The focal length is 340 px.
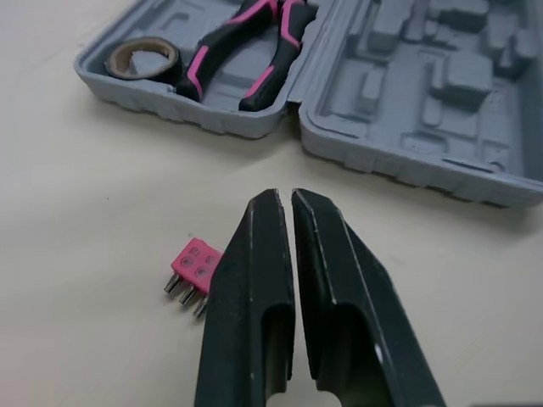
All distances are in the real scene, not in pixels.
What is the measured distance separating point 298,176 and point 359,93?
0.227ft

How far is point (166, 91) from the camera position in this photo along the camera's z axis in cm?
18.8

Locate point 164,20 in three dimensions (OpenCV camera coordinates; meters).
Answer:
(-0.077, -0.130, 0.237)

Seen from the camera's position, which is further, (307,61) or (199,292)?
(307,61)

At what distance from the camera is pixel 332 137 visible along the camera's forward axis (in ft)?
0.566

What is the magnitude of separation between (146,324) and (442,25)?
26.5 cm

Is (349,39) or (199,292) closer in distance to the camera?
(199,292)

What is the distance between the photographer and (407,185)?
6.65 inches

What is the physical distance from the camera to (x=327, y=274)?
61 millimetres

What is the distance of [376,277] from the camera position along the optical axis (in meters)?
0.062

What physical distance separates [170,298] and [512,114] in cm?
20.8

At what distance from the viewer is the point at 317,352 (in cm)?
6.5

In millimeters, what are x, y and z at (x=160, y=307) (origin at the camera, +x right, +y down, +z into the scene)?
(-48, 46, 144)

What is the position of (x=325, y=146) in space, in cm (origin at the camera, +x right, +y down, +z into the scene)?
(2.8, -2.9, 17.5)

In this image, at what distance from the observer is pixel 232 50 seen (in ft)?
0.719

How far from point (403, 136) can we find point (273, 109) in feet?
0.236

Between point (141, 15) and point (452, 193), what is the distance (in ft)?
0.736

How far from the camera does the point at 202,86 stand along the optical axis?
0.658 ft

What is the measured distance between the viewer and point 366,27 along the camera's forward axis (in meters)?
0.231

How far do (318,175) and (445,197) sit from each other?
0.063 meters
